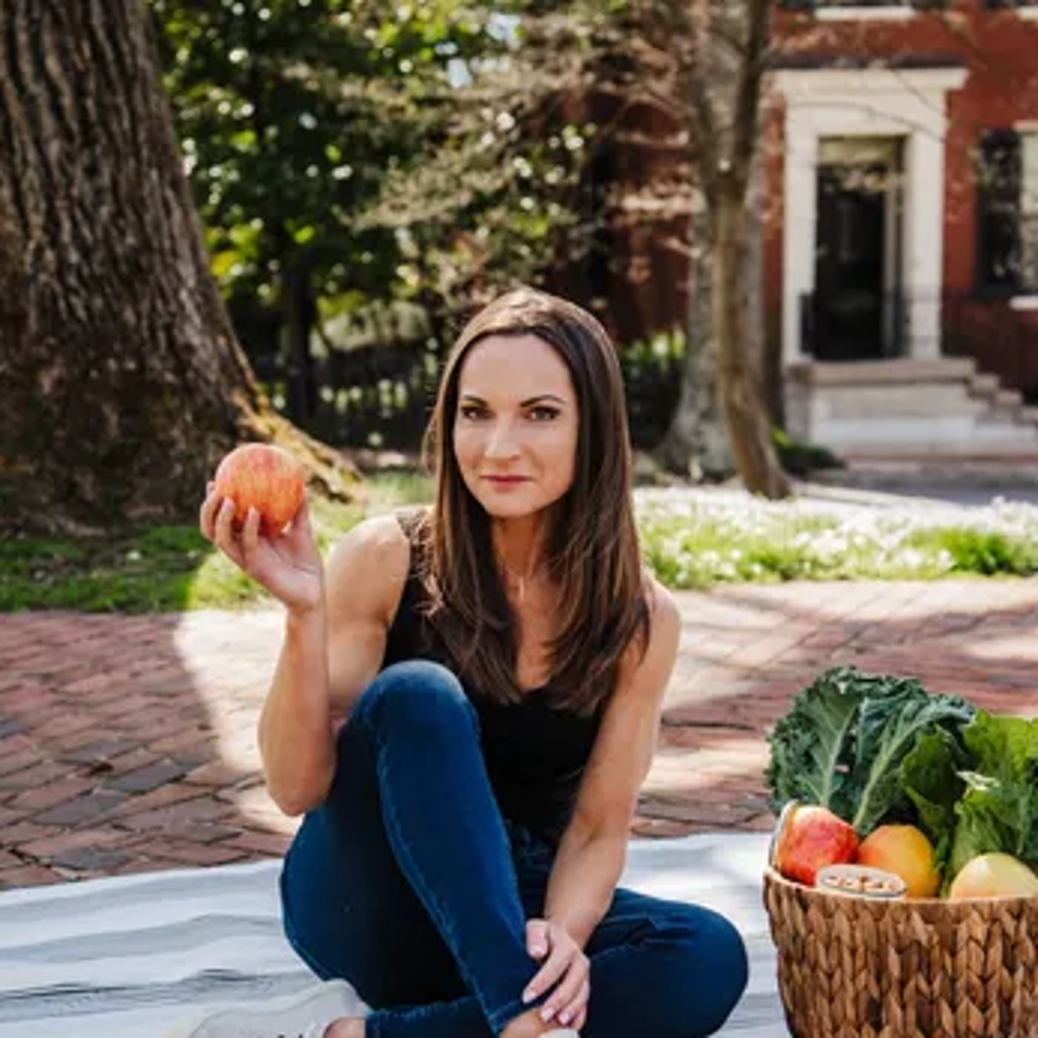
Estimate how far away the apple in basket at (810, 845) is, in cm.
276.0
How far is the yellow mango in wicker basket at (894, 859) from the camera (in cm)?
277.0
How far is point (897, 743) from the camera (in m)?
2.873
